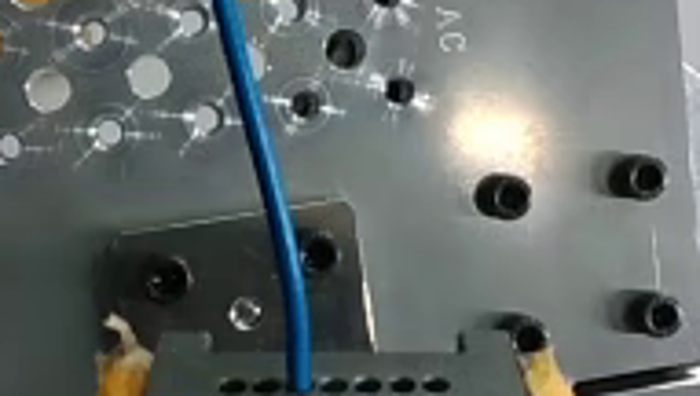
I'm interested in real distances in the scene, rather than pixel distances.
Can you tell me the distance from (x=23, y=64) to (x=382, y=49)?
0.07m

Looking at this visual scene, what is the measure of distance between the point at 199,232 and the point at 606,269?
3.47 inches

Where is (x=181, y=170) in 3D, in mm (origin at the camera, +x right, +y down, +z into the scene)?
(-34, -6, 223)

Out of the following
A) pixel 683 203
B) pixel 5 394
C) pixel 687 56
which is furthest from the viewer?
pixel 687 56

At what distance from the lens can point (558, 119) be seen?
0.23 metres

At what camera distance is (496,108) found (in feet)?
0.76

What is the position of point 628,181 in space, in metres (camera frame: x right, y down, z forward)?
(0.059, -0.003, 0.235)

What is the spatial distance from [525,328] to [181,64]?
0.09 metres

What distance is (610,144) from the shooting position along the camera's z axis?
0.780ft

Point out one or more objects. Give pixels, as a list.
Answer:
- thin blue cable (243,45)

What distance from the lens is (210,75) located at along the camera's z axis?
22.2 cm

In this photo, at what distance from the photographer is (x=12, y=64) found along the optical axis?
0.22m

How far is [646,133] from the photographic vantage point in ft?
0.78

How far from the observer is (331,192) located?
0.23 metres

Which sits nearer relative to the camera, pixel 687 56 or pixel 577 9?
pixel 577 9

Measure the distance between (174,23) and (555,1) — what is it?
0.260ft

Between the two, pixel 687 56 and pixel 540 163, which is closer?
pixel 540 163

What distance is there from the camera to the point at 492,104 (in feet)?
0.76
